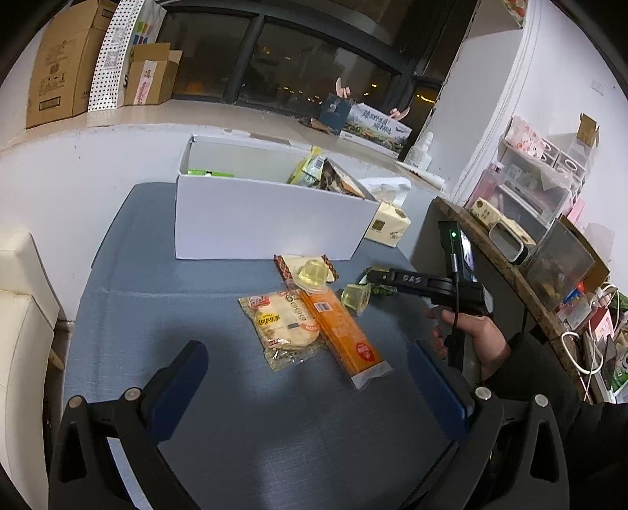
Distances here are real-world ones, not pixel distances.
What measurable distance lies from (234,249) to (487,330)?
0.337 meters

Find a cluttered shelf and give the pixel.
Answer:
(530, 243)

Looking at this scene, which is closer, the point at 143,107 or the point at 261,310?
the point at 261,310

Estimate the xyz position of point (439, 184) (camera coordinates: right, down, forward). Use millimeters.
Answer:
(461, -311, 728)

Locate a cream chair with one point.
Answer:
(20, 314)

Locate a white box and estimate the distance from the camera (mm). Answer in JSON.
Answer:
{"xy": [267, 220], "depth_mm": 299}

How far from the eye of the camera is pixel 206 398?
18.1 cm

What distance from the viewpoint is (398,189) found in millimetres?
466

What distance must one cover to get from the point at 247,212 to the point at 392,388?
0.905 feet

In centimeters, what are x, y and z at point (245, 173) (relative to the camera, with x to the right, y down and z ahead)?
(-12.7, -19.3, 43.6)

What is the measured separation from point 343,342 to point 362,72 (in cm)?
114.4

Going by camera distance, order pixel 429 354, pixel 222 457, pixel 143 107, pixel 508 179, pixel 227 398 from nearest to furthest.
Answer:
pixel 429 354, pixel 222 457, pixel 227 398, pixel 143 107, pixel 508 179

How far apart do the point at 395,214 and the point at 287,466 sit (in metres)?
0.472

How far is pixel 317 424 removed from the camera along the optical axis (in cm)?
19.8

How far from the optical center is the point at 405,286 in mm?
280

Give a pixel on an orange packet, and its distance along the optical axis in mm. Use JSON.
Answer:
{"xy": [345, 334], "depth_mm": 266}

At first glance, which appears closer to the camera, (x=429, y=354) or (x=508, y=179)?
(x=429, y=354)

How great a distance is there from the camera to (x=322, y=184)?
35.2 centimetres

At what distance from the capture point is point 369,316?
0.335 metres

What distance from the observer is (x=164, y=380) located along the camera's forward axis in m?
0.070

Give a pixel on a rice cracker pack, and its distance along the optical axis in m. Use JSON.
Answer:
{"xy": [283, 326], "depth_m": 0.251}

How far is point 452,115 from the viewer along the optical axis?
65.5 cm

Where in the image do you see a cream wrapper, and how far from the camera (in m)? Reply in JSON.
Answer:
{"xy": [291, 265], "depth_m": 0.339}
